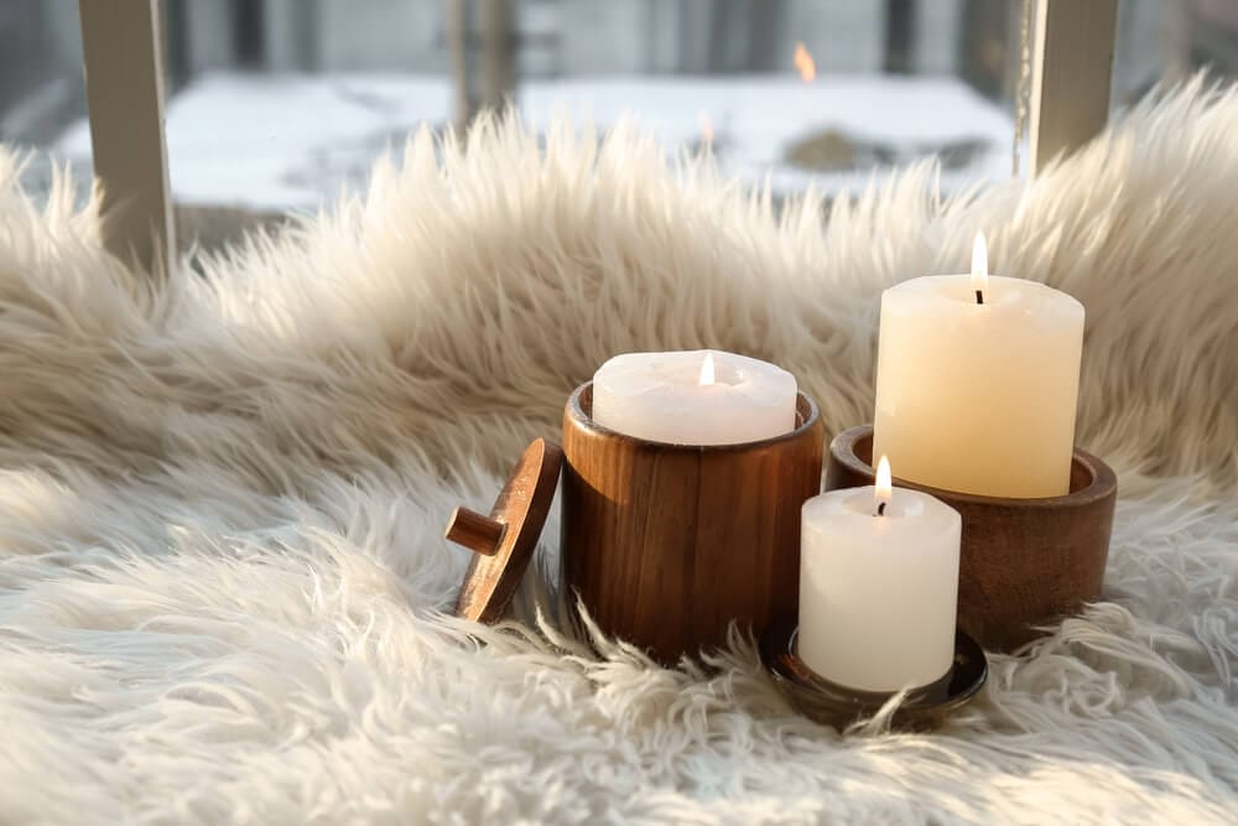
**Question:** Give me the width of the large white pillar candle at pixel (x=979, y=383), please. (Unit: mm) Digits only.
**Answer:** 75

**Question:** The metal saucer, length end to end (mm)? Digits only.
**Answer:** 70

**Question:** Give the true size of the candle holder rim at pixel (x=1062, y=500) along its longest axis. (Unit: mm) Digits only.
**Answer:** 105

